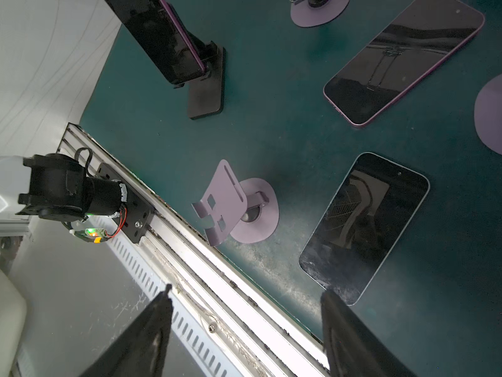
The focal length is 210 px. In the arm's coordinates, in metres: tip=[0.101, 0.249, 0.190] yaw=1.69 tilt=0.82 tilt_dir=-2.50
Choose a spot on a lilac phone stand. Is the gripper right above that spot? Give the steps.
Lilac phone stand: pixel (240, 206)
Spot straight below the gripper: (315, 259)
Error right in the image ≈ -0.050 m
Error up in the image ≈ 0.051 m
Image right, in the arm's axes = (cos(yaw), sin(yaw)) = (cos(1.69), sin(1.69)) = (-0.119, 0.993)
Image up, in the arm's axes = (-sin(yaw), cos(yaw)) = (-0.993, -0.119)
Move = error right × image right + error up × image up = -0.050 × (-0.119, 0.993) + 0.051 × (-0.993, -0.119) = (-0.045, -0.056) m
Target = tip + move = (0.101, 0.249) + (-0.045, -0.056) = (0.056, 0.193) m
Distance to move = √((-0.045)² + (-0.056)²) = 0.072 m
Lined up (within 0.02 m)? 0.072 ≥ 0.02, so no
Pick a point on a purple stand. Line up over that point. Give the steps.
Purple stand: pixel (307, 16)
Spot straight below the gripper: (315, 259)
Error right in the image ≈ 0.012 m, ignoring height (the point only appears left of the landing spot because of the viewpoint)
Error up in the image ≈ 0.311 m
Image right, in the arm's axes = (cos(yaw), sin(yaw)) = (cos(1.69), sin(1.69)) = (-0.119, 0.993)
Image up, in the arm's axes = (-sin(yaw), cos(yaw)) = (-0.993, -0.119)
Move = error right × image right + error up × image up = 0.012 × (-0.119, 0.993) + 0.311 × (-0.993, -0.119) = (-0.310, -0.025) m
Target = tip + move = (0.101, 0.249) + (-0.310, -0.025) = (-0.209, 0.224) m
Distance to move = √((-0.310)² + (-0.025)²) = 0.311 m
Lined up before moving (within 0.02 m)? 0.311 ≥ 0.02, so no
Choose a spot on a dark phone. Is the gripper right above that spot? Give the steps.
Dark phone: pixel (151, 20)
Spot straight below the gripper: (315, 259)
Error right in the image ≈ -0.157 m
Error up in the image ≈ 0.271 m
Image right, in the arm's axes = (cos(yaw), sin(yaw)) = (cos(1.69), sin(1.69)) = (-0.119, 0.993)
Image up, in the arm's axes = (-sin(yaw), cos(yaw)) = (-0.993, -0.119)
Move = error right × image right + error up × image up = -0.157 × (-0.119, 0.993) + 0.271 × (-0.993, -0.119) = (-0.250, -0.188) m
Target = tip + move = (0.101, 0.249) + (-0.250, -0.188) = (-0.149, 0.061) m
Distance to move = √((-0.250)² + (-0.188)²) = 0.313 m
Lined up (within 0.02 m)? 0.313 ≥ 0.02, so no
